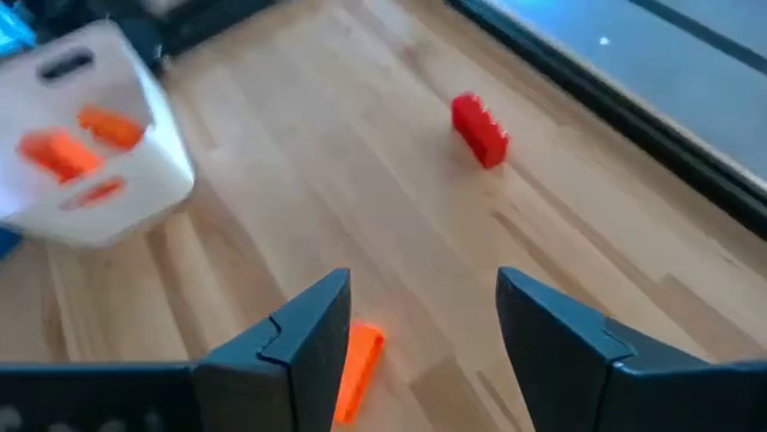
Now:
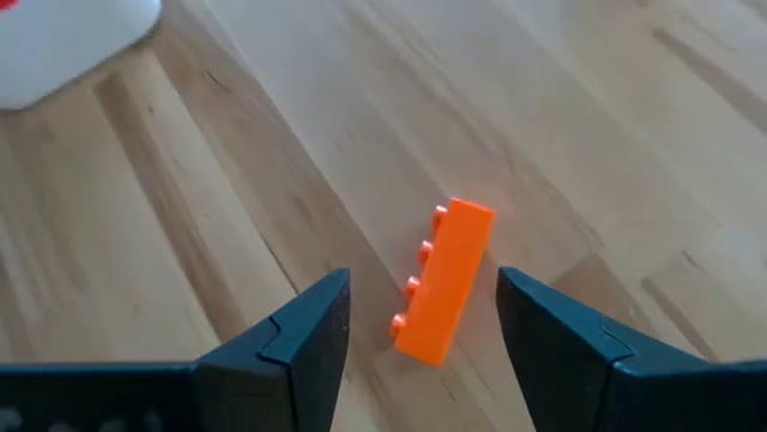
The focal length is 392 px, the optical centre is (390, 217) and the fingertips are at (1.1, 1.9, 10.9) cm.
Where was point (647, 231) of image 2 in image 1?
[482, 340]
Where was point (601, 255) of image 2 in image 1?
[453, 356]
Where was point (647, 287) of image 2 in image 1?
[480, 377]
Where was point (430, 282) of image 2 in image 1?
[345, 377]
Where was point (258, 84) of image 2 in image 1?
[252, 239]
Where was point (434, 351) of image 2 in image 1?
[347, 415]
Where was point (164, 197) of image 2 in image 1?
[183, 315]
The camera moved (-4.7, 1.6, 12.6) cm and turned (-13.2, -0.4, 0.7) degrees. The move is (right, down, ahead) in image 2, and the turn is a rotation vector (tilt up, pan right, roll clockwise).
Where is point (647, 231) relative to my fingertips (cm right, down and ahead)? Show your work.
In image 1: (482, 340)
Lens distortion: small
With the camera's turn undone = (482, 340) rotated by (13.2, 0.4, -0.7) degrees = (482, 245)
Shift in x = 482 - 647 = -165 px
Pixels from centre = 482 - 390 = 92 px
Depth = (focal length * move right - pixels from centre * move ahead) / shift = (392 * (-4.7) - 92 * 12.6) / (-165) = (-1842.4 - 1159.2) / (-165) = -3001.6 / (-165) = 18.2 cm
Right of the camera ~ 12.1 cm
Down from the camera ~ 0.6 cm
From the fingertips = (right, down, depth) - fingertips = (12.1, 0.6, 18.2) - (1.1, 1.9, 10.9) = (11.0, -1.3, 7.3) cm
Between the fingers? no
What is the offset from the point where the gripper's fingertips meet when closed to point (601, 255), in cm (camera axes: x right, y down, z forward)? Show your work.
In image 1: (453, 356)
Lens distortion: small
With the camera's turn undone = (453, 356) rotated by (13.2, 0.4, -0.7) degrees = (454, 260)
Shift in x = 454 - 601 = -147 px
Pixels from centre = 454 - 390 = 64 px
Depth = (focal length * move right - pixels from centre * move ahead) / shift = (392 * (-4.7) - 64 * 12.6) / (-147) = (-1842.4 - 806.4) / (-147) = -2648.8 / (-147) = 18.0 cm
Right of the camera = (x - centre x) * depth / focal length = (601 - 390) * 18.0 / 392 = 9.7 cm
Down from the camera = (y - centre y) * depth / focal length = (255 - 217) * 18.0 / 392 = 1.7 cm
From the fingertips = (right, down, depth) - fingertips = (9.7, 1.7, 18.0) - (1.1, 1.9, 10.9) = (8.6, -0.2, 7.1) cm
Between the fingers? no
